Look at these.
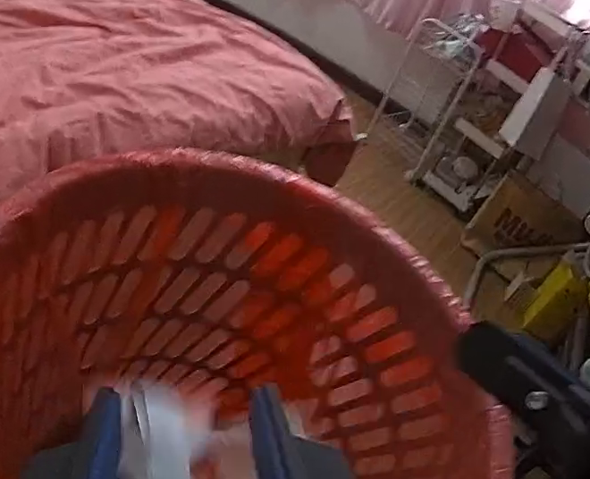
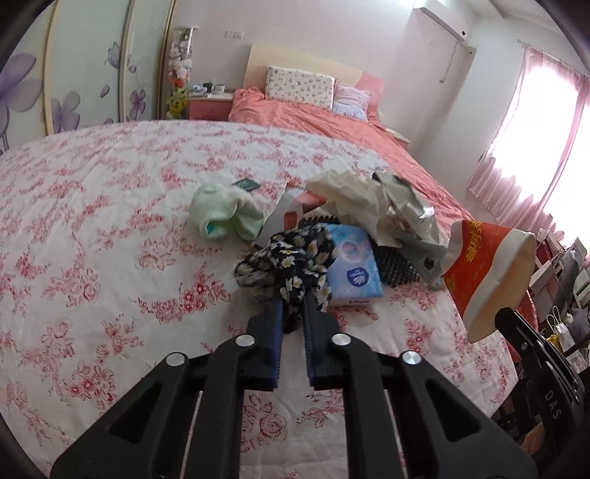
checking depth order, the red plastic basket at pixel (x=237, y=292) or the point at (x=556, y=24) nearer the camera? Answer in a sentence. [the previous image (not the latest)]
Of the red plastic basket at pixel (x=237, y=292) and the point at (x=556, y=24), the shallower in depth is the red plastic basket at pixel (x=237, y=292).

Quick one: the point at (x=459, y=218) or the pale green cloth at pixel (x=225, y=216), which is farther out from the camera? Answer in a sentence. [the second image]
Between the pale green cloth at pixel (x=225, y=216) and the point at (x=459, y=218), the one lying at greater depth is the point at (x=459, y=218).

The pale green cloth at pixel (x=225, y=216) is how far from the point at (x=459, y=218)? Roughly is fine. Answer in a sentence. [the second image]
Measured in 3D, the distance from the point at (x=459, y=218) to the pale green cloth at pixel (x=225, y=216) is 132 cm.

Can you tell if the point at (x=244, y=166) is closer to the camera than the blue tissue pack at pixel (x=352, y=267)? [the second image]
no

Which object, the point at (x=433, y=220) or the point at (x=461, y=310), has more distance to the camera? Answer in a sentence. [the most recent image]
From the camera's viewpoint, the farther of the point at (x=433, y=220) and the point at (x=461, y=310) is the point at (x=433, y=220).

